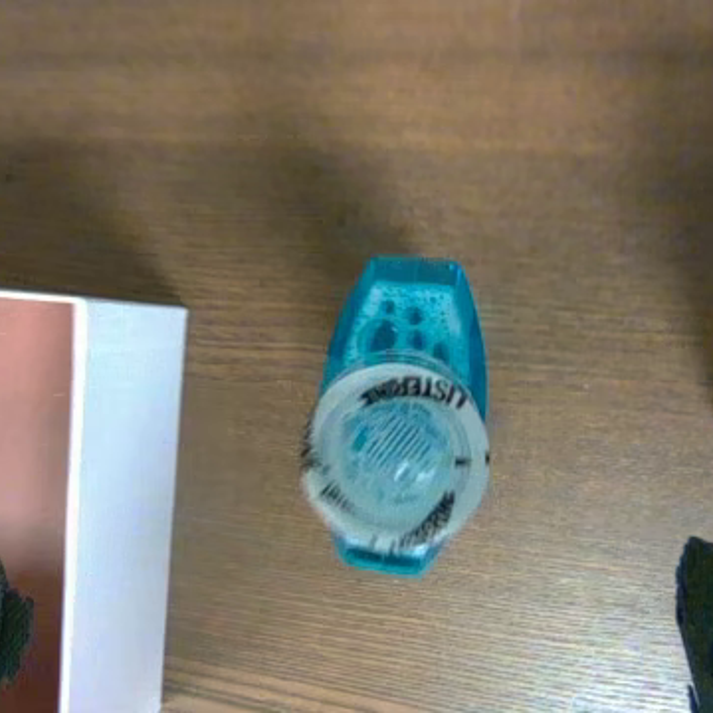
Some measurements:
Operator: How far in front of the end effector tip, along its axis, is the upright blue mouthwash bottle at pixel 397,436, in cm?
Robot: 1.7 cm.
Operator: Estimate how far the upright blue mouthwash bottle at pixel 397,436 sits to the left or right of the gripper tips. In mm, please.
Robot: 13 mm right.
